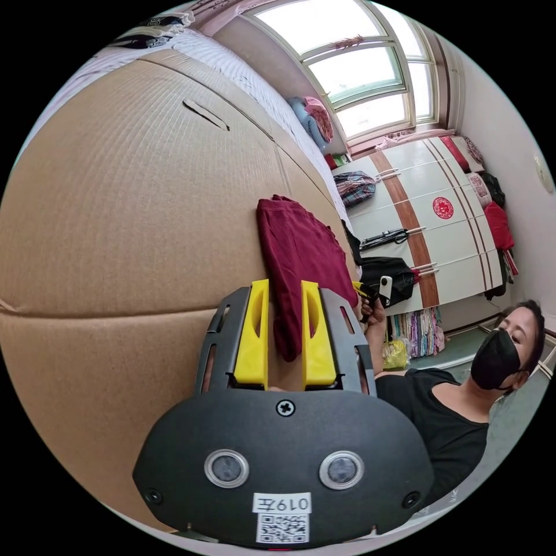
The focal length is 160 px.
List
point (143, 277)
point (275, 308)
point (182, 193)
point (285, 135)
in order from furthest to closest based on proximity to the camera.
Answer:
1. point (285, 135)
2. point (275, 308)
3. point (182, 193)
4. point (143, 277)

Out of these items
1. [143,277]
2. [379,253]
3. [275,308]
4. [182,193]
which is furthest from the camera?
[379,253]

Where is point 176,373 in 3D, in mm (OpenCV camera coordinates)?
(-151, 131, 184)

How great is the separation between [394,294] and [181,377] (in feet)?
12.719

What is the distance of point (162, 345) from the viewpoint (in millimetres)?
181

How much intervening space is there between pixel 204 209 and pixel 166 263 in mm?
144

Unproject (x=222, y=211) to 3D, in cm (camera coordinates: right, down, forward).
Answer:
(-13.4, -15.8, 33.0)

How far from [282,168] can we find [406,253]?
382.0cm

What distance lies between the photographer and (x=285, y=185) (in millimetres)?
660

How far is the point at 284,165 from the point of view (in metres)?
0.714

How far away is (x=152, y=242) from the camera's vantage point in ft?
0.643

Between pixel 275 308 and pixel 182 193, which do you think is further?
pixel 275 308

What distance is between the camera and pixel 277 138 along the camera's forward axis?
767mm

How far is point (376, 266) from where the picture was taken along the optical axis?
3358 millimetres

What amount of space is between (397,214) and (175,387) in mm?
4653

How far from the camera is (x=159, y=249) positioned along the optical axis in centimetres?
20.4

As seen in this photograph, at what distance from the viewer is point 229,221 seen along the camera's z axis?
13.56 inches

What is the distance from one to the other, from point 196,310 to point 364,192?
4514 mm

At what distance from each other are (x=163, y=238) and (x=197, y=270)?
79 mm

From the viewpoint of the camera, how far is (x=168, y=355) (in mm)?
183

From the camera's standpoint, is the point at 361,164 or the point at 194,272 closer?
the point at 194,272

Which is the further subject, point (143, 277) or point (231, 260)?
point (231, 260)

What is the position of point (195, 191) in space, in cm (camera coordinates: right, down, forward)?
(-17.7, -18.5, 27.7)
